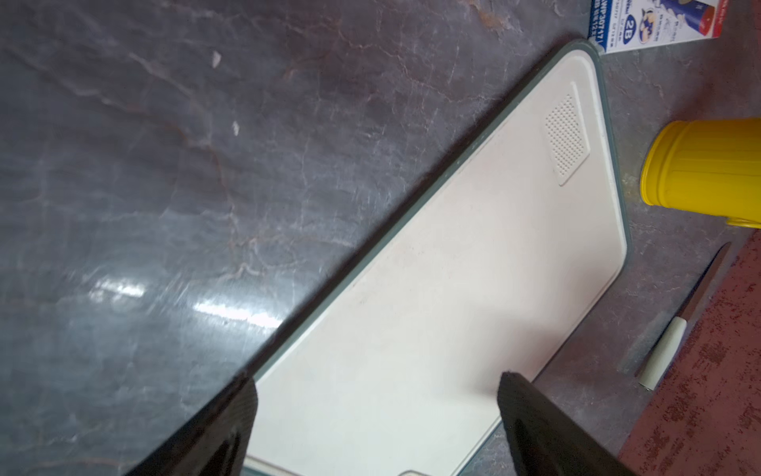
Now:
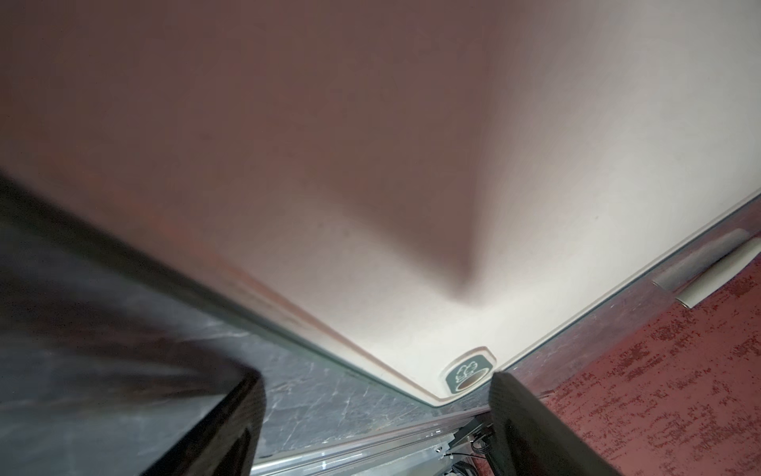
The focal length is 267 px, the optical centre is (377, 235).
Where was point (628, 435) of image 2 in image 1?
out of view
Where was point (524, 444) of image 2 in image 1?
on the gripper
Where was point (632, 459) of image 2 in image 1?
out of view
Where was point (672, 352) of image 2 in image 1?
[689, 434]
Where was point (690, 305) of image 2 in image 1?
[650, 387]
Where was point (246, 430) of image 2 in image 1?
on the gripper
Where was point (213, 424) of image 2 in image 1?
on the gripper
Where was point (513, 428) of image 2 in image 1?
on the gripper
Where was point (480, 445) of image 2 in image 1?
out of view
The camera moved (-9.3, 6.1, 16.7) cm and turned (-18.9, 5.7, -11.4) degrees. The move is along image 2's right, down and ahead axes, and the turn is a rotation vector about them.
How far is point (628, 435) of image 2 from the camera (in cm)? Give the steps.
Match in image 1: out of view, so can't triangulate
Depth by eye: about 54.1 cm
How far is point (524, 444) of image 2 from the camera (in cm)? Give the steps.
Match in image 1: it moves with the camera, so can't triangulate
Depth by eye: about 7.6 cm
